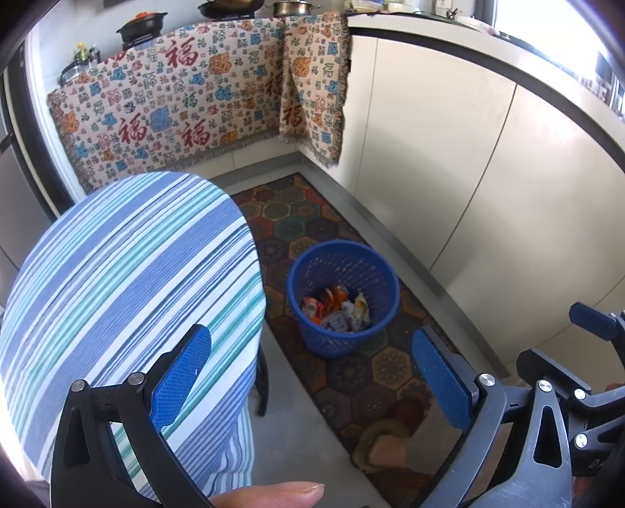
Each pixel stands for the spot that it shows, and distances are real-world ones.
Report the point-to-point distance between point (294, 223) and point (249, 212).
21.6 cm
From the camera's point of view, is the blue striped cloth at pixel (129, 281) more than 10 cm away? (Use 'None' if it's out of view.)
yes
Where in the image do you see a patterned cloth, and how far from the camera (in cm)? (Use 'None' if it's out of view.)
(188, 110), 71.5 cm
